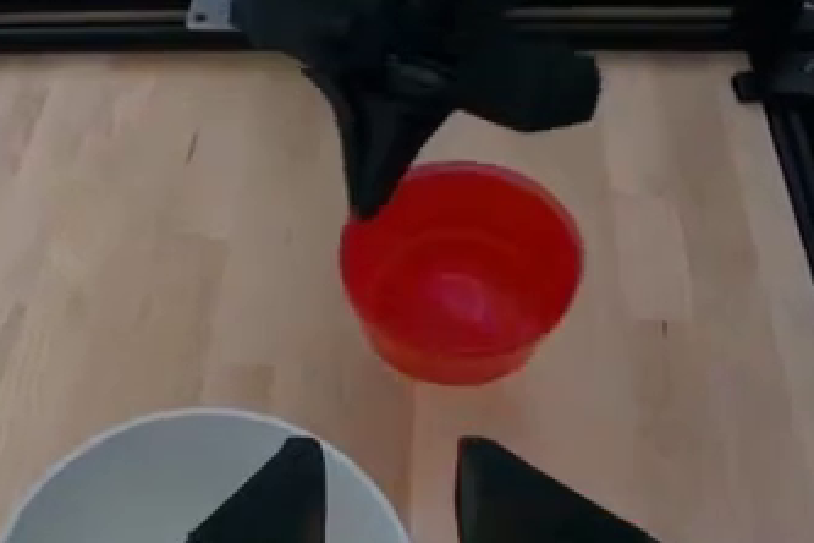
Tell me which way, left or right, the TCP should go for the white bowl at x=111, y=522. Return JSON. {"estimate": "left"}
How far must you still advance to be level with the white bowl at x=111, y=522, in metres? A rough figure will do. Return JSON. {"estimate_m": 0.17}
